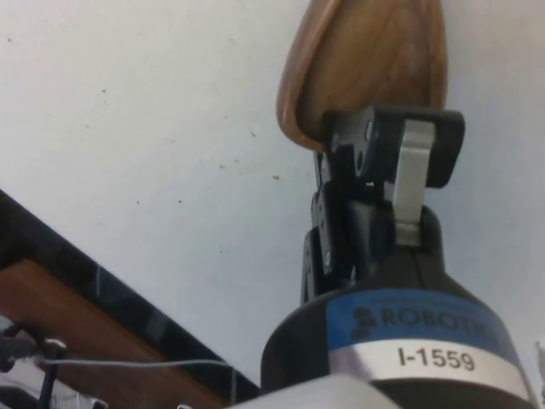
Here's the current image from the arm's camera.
- Point [216, 98] and point [256, 31]: which is further from the camera?
- point [216, 98]
- Using depth, how far is point [14, 279] from point [213, 85]?
- 55.9 cm
- I want to know how far point [213, 85] is from the camera.
- 33.3 cm
- Tell me how far it is between point [166, 14] and point [216, 98].
- 6.0 cm
